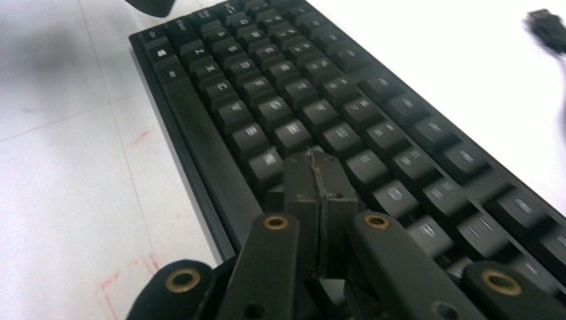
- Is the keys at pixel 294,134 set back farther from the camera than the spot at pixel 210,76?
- no
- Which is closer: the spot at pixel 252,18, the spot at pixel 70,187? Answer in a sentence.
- The spot at pixel 70,187 is the nearer one.
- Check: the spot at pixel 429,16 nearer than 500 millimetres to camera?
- yes
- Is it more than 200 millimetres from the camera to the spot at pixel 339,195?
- no
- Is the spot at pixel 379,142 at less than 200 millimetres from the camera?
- yes
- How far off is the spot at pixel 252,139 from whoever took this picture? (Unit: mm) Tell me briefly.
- Looks like 142 millimetres.
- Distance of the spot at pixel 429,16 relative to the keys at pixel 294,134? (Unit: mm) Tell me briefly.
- Somewhere around 177 millimetres.
